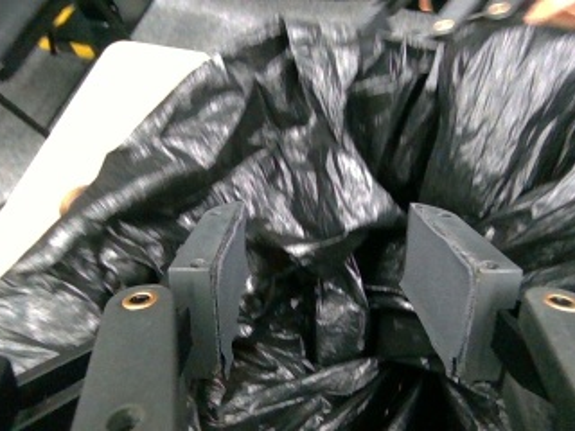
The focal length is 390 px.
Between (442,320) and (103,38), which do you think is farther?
(103,38)

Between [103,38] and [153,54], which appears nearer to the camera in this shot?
[153,54]

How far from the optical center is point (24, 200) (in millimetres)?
465

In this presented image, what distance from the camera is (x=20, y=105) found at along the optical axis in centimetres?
141.8

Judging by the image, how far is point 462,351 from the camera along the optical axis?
7.9 centimetres

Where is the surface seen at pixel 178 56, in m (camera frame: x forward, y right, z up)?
(0.540, -0.150, 0.220)

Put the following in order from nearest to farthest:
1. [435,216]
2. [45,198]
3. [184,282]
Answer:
[184,282], [435,216], [45,198]

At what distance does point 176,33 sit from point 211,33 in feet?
0.44

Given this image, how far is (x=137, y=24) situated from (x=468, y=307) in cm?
170.8

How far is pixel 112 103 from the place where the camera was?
0.52 meters

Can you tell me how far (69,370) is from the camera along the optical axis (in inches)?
2.62

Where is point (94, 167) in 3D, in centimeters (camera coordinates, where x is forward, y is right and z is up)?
(47.4, -23.3, 5.8)

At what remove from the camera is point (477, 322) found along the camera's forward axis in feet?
0.25

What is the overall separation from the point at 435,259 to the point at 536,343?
0.03 m

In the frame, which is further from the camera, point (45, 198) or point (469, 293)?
point (45, 198)

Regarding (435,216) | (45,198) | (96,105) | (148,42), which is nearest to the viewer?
(435,216)

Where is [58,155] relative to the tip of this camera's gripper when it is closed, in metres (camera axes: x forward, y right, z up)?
(0.375, -0.297, 0.082)

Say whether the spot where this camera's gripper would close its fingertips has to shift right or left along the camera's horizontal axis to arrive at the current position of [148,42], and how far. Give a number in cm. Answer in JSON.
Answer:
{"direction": "left", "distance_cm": 52.3}

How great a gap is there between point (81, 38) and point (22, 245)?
1338mm

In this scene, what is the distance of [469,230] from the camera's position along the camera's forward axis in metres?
0.09

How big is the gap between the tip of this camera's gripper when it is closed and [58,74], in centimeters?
169.5

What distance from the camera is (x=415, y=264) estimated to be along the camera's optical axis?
10.1 centimetres

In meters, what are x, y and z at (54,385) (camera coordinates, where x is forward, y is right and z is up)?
(0.065, -0.039, -0.028)

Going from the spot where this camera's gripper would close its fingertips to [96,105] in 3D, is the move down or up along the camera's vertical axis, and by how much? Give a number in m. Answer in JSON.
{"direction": "up", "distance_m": 0.154}

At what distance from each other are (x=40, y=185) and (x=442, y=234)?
1.667 feet

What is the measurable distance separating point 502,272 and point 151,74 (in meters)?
0.55

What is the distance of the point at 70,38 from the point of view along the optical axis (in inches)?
58.20
